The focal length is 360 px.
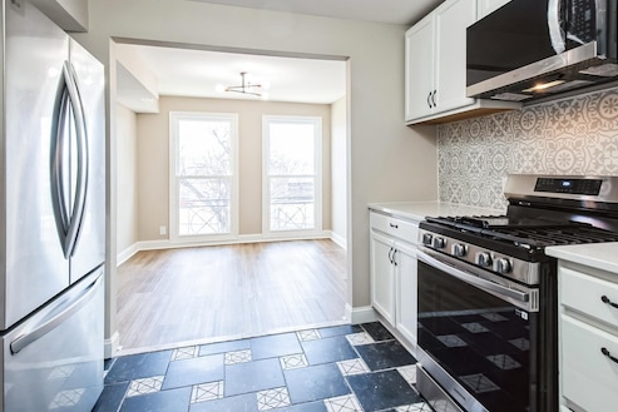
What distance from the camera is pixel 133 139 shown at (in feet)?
18.9

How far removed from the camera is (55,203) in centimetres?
152

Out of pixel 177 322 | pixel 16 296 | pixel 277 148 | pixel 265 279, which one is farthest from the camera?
pixel 277 148

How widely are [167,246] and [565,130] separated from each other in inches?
226

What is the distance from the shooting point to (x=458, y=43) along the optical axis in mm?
2123

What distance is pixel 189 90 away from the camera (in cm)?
554

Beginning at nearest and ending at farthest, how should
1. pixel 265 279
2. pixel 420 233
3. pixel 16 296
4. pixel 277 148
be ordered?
1. pixel 16 296
2. pixel 420 233
3. pixel 265 279
4. pixel 277 148

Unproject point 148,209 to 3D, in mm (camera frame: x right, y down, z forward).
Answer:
(-2569, 49, 6035)

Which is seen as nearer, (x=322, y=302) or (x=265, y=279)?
(x=322, y=302)

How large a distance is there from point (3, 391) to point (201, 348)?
140 cm

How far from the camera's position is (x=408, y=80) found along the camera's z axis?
110 inches

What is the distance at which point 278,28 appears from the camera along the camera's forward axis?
266 cm

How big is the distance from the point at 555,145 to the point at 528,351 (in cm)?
120

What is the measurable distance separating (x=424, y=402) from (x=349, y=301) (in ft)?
3.69

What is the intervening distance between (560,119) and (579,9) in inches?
28.2

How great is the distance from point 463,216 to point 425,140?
44.7 inches

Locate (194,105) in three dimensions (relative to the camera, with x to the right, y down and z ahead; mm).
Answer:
(-1860, -1663, 6017)

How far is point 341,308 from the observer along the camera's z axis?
3.22 metres

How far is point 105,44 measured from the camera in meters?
2.44

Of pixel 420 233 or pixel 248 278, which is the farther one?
pixel 248 278

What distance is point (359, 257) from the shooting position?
2947 millimetres

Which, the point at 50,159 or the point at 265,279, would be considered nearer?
the point at 50,159

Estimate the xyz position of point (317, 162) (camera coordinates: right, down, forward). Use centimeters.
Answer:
(18, -80, 652)
